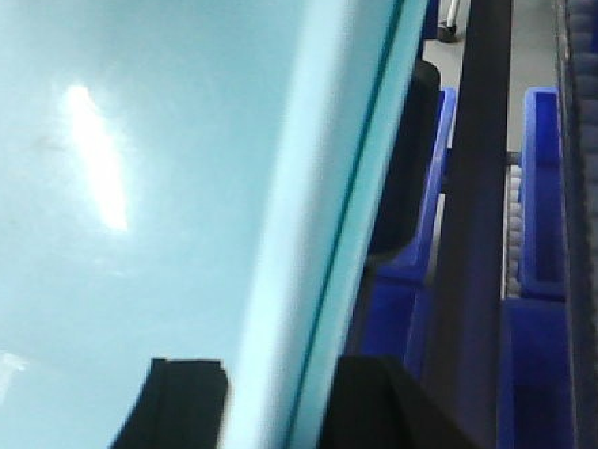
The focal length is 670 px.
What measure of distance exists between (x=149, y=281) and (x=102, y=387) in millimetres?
35

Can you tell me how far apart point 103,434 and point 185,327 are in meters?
0.04

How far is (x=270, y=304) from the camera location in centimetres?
10.2

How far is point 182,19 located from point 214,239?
6.6 cm

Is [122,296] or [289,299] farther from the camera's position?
[122,296]

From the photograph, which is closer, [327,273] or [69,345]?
[327,273]

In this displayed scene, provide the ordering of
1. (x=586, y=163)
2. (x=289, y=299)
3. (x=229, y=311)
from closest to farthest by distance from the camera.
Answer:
(x=289, y=299), (x=229, y=311), (x=586, y=163)

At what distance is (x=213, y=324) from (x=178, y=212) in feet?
0.11

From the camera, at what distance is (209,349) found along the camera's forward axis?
0.619 feet

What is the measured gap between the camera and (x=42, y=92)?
0.20m

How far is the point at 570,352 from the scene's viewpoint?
0.42m

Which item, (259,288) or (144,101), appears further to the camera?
(144,101)

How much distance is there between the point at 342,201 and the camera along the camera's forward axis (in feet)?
0.37

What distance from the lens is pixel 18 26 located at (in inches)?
7.99

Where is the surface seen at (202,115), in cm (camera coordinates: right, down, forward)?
(-2.8, -3.2, 19.4)

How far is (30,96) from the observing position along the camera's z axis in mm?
200

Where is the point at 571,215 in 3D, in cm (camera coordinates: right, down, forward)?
(19.1, -0.7, 48.2)

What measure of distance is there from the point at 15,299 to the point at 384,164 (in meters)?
0.13

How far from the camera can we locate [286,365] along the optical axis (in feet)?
0.32

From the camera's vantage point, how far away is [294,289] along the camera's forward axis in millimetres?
103

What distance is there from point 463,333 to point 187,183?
23.6 centimetres

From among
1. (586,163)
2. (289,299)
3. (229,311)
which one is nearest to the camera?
(289,299)

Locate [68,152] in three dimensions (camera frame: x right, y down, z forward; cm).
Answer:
(-6.8, -2.1, 19.6)
